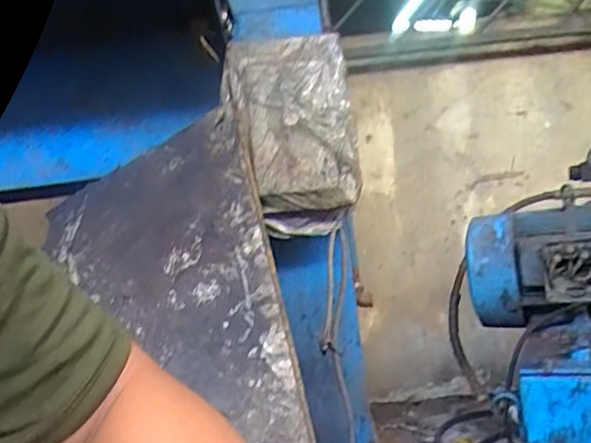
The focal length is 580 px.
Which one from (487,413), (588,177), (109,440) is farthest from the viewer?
(487,413)

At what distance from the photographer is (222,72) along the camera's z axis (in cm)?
89.4

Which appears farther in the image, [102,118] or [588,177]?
[588,177]

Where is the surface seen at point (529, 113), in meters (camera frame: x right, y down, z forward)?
(0.582, -0.268, 1.437)

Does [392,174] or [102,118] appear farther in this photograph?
[392,174]

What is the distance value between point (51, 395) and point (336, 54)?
72.5cm

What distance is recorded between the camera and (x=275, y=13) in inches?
40.99

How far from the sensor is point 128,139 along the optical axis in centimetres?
99.2

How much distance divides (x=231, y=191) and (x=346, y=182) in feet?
0.578

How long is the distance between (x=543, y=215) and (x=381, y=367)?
0.761 metres

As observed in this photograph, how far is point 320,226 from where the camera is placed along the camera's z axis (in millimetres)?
925

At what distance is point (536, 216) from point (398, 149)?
0.659 m

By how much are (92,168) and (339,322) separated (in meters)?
0.513

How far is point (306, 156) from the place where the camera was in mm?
877

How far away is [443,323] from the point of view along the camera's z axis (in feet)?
4.762

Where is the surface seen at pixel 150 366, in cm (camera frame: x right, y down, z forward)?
(-7.8, 7.8, 31.2)

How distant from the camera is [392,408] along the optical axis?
144.1 cm

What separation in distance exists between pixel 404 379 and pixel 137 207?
2.942ft

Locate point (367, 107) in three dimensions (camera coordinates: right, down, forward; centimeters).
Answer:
(17.6, -27.8, 141.7)

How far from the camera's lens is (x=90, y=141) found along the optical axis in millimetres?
1011

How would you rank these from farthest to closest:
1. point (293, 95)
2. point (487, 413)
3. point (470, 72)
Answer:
point (470, 72)
point (487, 413)
point (293, 95)

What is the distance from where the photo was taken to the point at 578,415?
0.702 metres

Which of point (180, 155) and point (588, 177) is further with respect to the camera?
point (588, 177)
